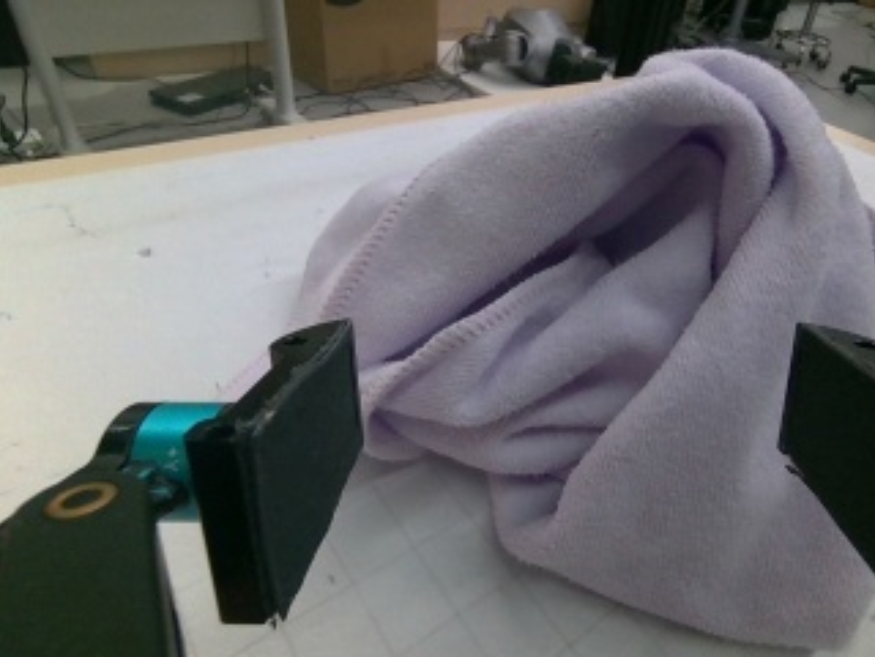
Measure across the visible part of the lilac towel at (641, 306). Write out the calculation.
Real size ≈ 14.6 cm
Opposite edges: (532, 563), (748, 57)
Size in the image = sqrt((748 - 532)^2 + (563 - 57)^2) = 550 px
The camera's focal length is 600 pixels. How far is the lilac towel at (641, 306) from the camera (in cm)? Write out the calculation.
Distance = focal length * real size / size in the image = 600 * 14.6 / 550 = 15.9 cm
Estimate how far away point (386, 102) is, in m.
2.202
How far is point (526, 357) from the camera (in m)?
0.155
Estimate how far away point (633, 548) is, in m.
0.153
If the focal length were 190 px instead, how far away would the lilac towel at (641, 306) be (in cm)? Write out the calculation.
Distance = focal length * real size / size in the image = 190 * 14.6 / 550 = 5.0 cm
